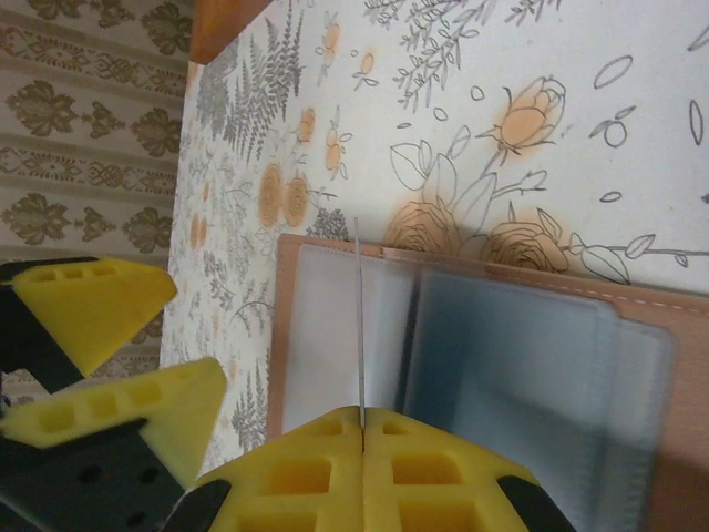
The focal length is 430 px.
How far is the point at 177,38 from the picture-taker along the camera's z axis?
60.3 centimetres

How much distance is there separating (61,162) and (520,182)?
2.074 ft

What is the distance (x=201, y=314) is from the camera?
1.323ft

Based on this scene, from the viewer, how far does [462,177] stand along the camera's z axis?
0.129 m

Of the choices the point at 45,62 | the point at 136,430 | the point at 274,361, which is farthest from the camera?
the point at 45,62

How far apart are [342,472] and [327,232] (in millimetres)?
143

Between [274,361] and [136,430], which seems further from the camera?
[274,361]

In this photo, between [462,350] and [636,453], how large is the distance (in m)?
0.047

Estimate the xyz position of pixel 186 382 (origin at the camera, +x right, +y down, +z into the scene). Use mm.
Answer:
(-57, 39, 144)

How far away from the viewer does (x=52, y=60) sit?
53.7 cm

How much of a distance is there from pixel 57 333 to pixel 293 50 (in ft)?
0.629

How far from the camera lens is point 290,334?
0.729 ft

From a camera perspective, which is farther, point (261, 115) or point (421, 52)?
point (261, 115)

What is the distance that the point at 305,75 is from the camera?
0.761ft

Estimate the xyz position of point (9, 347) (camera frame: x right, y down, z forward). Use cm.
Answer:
(-14.9, 3.5, 18.3)

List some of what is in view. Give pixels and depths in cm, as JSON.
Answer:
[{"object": "blue credit card", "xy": [504, 366], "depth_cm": 10.7}]

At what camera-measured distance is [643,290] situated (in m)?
0.084

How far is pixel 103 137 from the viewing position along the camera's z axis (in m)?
0.580
